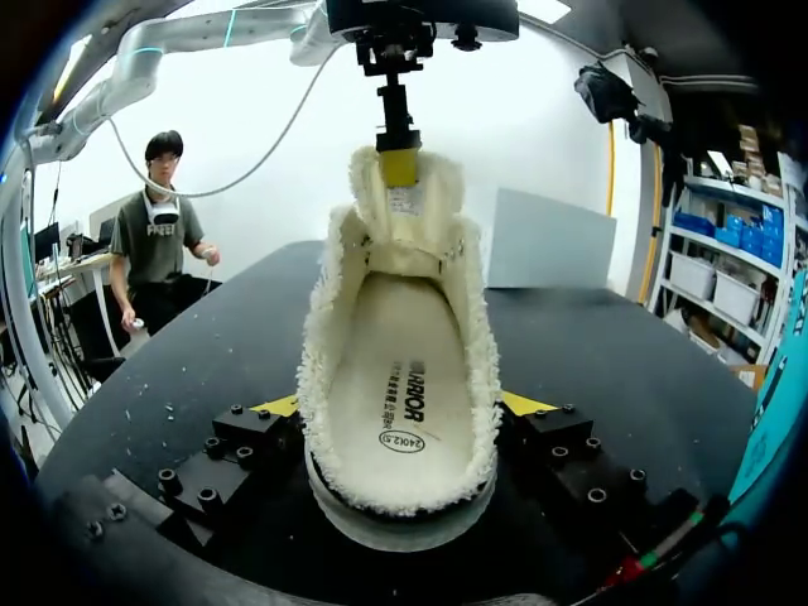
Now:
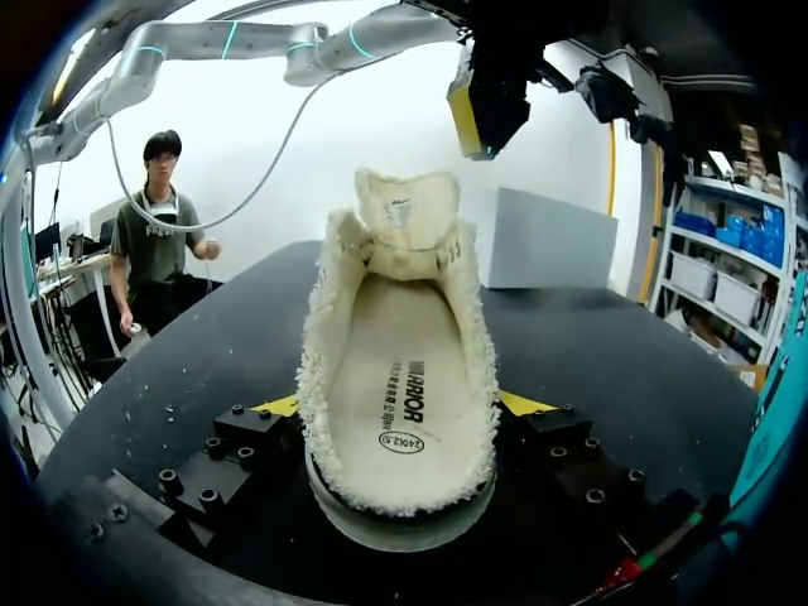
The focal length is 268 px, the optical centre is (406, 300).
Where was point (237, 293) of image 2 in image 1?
[237, 292]
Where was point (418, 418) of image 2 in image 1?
[419, 417]
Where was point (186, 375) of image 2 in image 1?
[185, 374]
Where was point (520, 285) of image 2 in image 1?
[519, 285]
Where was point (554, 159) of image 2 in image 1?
[554, 160]
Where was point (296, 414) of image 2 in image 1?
[295, 413]
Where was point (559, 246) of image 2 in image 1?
[559, 246]
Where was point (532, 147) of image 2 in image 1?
[531, 147]
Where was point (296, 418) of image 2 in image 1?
[295, 417]
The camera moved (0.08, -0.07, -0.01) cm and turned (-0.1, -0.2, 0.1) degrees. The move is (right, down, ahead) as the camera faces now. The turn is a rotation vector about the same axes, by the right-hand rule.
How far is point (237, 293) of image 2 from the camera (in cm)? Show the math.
Match in image 1: (237, 292)
Lens distortion: too large to triangulate
Estimated depth ≈ 29.5 cm
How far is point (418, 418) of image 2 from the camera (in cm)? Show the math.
Match in image 1: (419, 417)
Lens distortion: too large to triangulate
Estimated depth ≈ 9.9 cm
